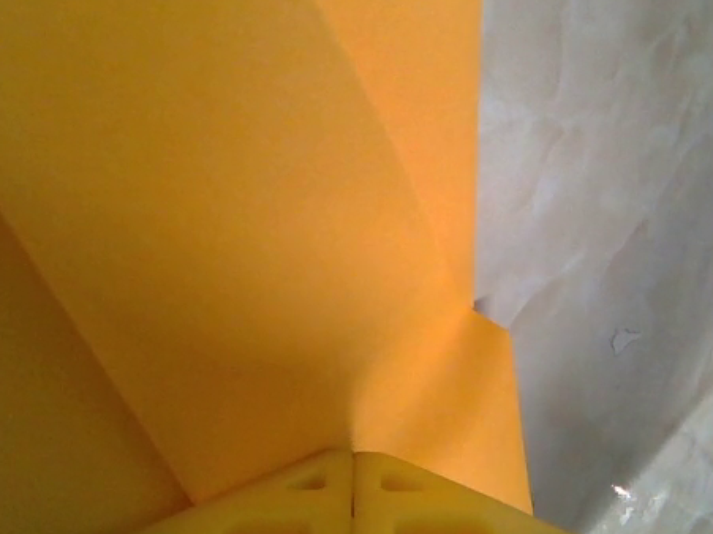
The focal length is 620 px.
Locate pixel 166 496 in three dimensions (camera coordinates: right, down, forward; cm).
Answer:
(-2.2, 2.7, 7.3)

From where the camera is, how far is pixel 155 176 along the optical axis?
61mm

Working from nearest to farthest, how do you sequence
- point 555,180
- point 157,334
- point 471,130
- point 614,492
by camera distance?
point 157,334 < point 471,130 < point 555,180 < point 614,492

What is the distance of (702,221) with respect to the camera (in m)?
0.169

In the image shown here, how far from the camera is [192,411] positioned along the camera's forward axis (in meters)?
0.071

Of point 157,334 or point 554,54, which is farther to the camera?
point 554,54

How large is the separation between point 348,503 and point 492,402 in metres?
0.050

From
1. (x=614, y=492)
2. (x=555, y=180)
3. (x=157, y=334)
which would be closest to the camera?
(x=157, y=334)

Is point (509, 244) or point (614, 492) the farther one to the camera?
point (614, 492)

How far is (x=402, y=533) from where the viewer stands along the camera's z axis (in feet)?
0.234

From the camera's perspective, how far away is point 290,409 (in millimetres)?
81

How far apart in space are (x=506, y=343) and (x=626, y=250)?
0.152ft

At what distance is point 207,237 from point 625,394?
0.447 ft

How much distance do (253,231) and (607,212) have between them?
88 mm

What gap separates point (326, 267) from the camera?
79 millimetres

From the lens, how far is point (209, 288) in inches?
2.69

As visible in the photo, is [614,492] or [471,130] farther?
[614,492]

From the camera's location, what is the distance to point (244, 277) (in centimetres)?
7.1

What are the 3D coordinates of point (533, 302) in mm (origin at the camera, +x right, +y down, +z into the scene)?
(34, 7, 120)

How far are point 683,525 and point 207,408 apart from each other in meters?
0.238

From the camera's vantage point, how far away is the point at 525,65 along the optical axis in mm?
98

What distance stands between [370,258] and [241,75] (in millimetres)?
31

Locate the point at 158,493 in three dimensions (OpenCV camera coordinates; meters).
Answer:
(-0.023, 0.026, 0.072)
